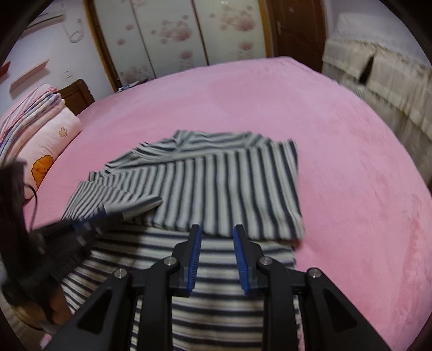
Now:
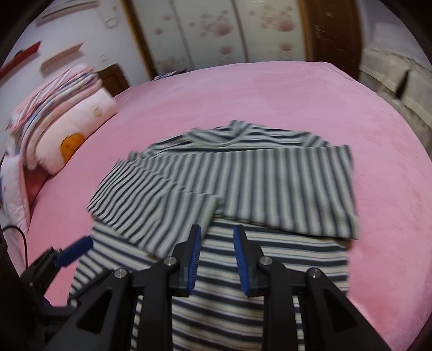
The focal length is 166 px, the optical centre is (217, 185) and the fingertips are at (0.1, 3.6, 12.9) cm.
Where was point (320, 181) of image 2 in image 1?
[260, 182]
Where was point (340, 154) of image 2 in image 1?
[284, 151]
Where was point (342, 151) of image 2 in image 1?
[287, 148]
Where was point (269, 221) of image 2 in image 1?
[207, 228]
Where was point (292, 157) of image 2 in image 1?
[231, 160]
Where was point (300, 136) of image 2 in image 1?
[242, 137]
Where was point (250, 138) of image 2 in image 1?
[192, 147]
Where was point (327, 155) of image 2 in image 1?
[269, 154]
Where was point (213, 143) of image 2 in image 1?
[157, 156]
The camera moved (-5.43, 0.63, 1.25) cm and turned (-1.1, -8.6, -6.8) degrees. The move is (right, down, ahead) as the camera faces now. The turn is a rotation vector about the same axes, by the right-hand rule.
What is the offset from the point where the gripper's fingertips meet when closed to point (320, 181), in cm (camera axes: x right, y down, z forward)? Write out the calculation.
In image 1: (260, 182)
Lens distortion: too large to triangulate
Estimated depth ≈ 20.7 cm
Right of the camera ≈ 14.9 cm
Down from the camera ≈ -0.6 cm
From the fingertips = (right, down, depth) − fingertips = (14.9, -0.6, 20.7) − (0.1, 3.6, 12.9) = (14.8, -4.2, 7.8) cm
Is that point where the fingertips would close? no
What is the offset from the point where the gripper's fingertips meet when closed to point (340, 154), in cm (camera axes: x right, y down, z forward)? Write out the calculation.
In image 1: (284, 151)
Lens distortion: too large to triangulate
Estimated depth ≈ 22.0 cm
Right of the camera ≈ 20.8 cm
Down from the camera ≈ -5.4 cm
From the fingertips = (right, down, depth) − fingertips = (20.8, -5.4, 22.0) − (0.1, 3.6, 12.9) = (20.7, -9.0, 9.1) cm
Is that point where the fingertips would close? no
